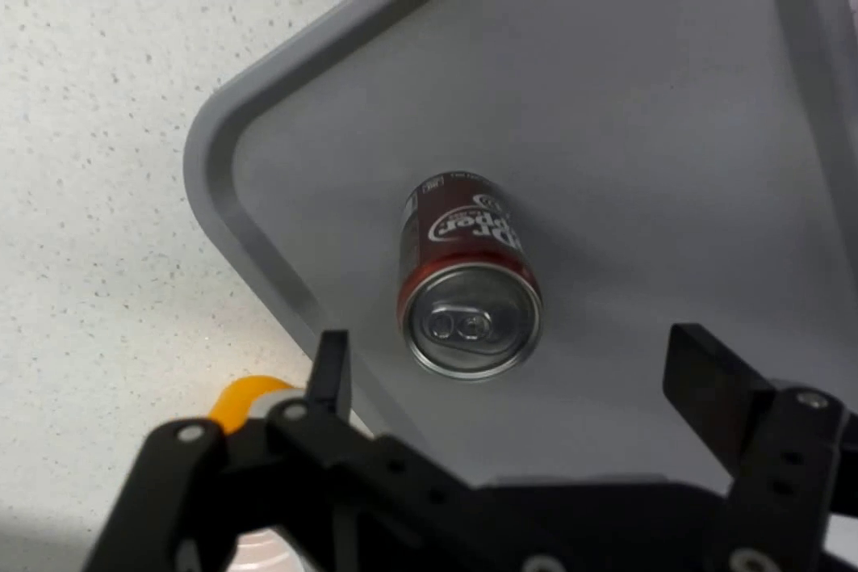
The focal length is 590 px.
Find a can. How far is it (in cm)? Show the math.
Pixel: (469, 301)
Edges: (397, 301), (523, 253)
Size in the image = √((523 - 397)² + (301 - 253)²) = 135 px
Physical size ≈ 5.2 cm
Depth = focal length × physical size / size in the image = 590 × 5.2 / 135 = 22.7 cm
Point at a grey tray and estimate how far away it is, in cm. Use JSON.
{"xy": [663, 119], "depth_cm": 29.0}
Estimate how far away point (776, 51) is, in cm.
27.4
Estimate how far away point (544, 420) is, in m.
0.384
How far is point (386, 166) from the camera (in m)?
0.305
